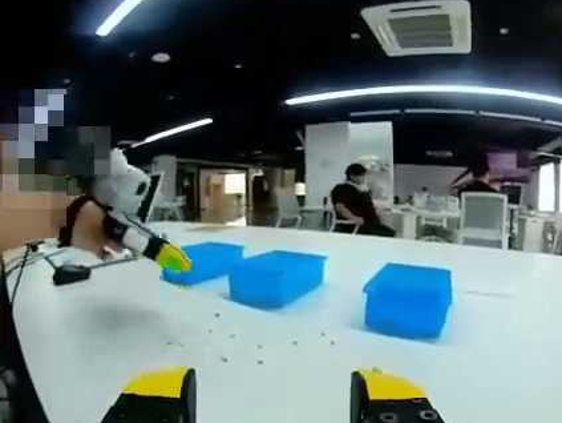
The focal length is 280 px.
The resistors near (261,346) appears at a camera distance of 298 mm.
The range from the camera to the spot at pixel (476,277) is 532 mm.
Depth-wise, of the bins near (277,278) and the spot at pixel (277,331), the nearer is the spot at pixel (277,331).
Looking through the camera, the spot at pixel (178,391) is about 81 mm away.
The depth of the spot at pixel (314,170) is 4935 mm.
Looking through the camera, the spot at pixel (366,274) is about 595 mm away.
